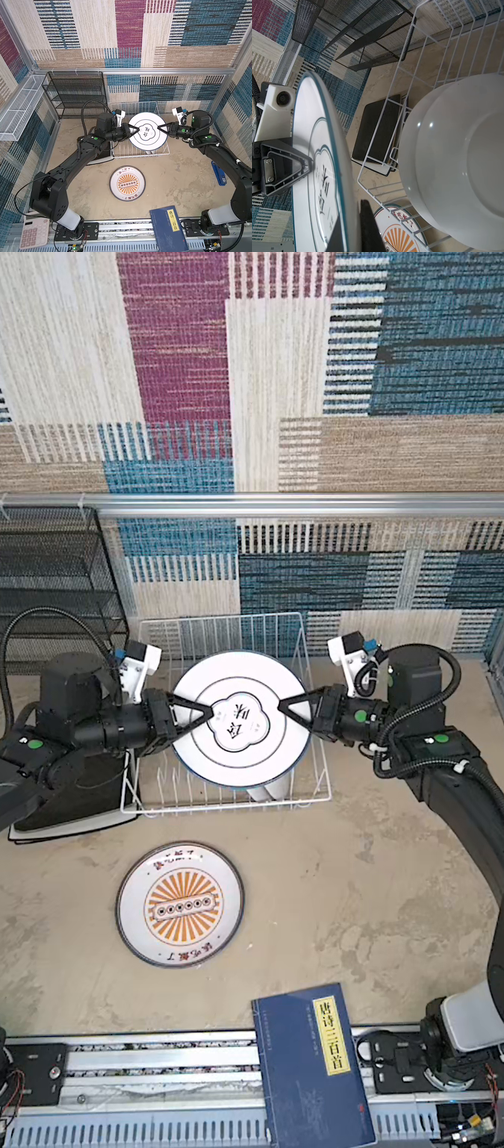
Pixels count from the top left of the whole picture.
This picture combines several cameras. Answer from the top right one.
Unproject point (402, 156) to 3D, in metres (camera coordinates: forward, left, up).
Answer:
(0.216, -0.030, -0.036)

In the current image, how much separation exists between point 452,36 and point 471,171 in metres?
0.41

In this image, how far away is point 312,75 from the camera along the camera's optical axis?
0.10 metres

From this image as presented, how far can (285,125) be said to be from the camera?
231 millimetres

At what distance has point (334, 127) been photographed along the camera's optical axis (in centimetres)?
6.8

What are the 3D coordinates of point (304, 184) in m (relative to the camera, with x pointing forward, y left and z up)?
(0.192, 0.093, -0.069)

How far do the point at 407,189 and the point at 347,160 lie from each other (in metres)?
0.17

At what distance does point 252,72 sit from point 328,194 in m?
0.70

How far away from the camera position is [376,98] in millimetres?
671

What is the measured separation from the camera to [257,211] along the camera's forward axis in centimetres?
67.3

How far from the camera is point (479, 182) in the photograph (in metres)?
0.19

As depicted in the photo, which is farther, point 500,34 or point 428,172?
point 500,34

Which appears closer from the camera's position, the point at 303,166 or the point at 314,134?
the point at 314,134

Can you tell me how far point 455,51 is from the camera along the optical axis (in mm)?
434

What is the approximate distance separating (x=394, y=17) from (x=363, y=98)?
355 mm

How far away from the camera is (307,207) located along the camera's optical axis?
0.18m

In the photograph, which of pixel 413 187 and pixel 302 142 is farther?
pixel 413 187
